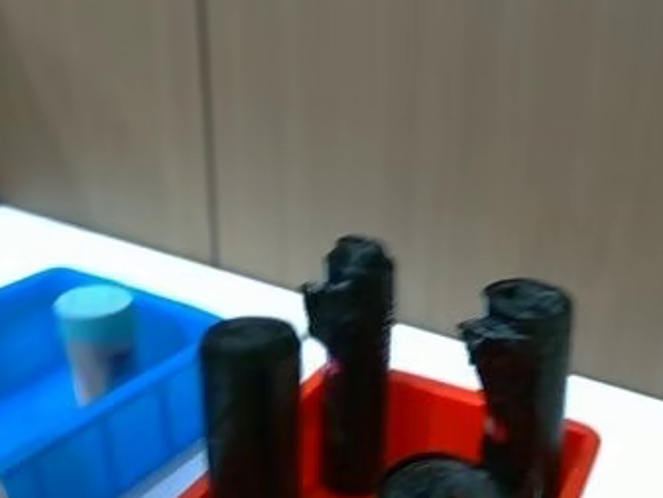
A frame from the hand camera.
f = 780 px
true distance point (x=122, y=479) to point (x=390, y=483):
280 mm
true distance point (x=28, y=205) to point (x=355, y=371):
601 mm
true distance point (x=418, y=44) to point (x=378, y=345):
274 mm
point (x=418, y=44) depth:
604 mm
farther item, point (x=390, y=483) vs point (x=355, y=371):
Point (x=355, y=371)
